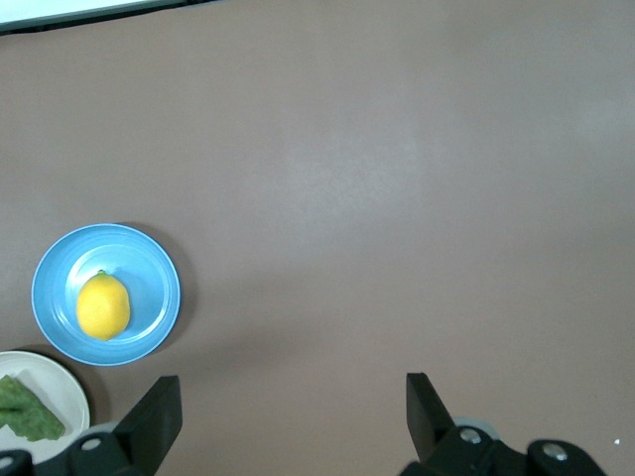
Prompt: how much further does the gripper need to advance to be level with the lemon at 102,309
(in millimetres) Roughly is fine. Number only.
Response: 321

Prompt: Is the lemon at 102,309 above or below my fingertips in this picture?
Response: above

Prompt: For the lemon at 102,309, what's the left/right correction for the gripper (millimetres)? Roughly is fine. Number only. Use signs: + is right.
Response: -264

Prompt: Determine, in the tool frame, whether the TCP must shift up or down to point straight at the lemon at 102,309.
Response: down

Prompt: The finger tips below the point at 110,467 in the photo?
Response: no

